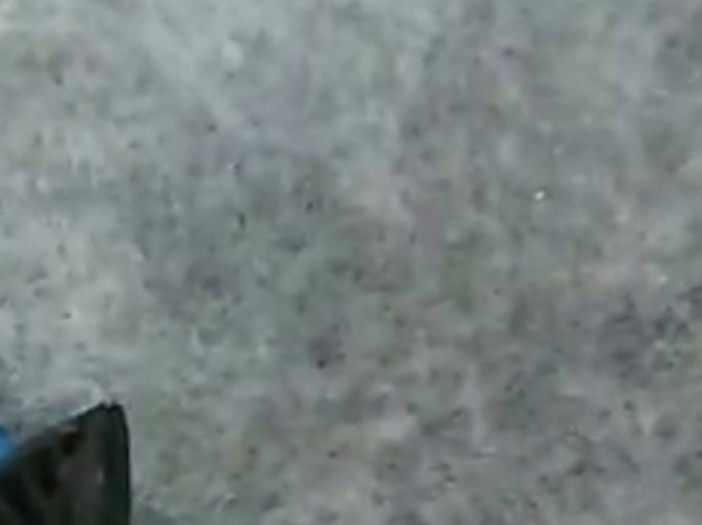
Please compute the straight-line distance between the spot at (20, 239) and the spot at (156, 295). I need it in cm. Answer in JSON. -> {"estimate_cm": 1.6}
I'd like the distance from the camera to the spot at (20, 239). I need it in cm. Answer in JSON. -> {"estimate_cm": 12.8}
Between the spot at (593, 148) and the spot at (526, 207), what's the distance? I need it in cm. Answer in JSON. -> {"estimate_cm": 0.9}
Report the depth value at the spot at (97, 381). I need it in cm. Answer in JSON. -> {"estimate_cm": 13.3}
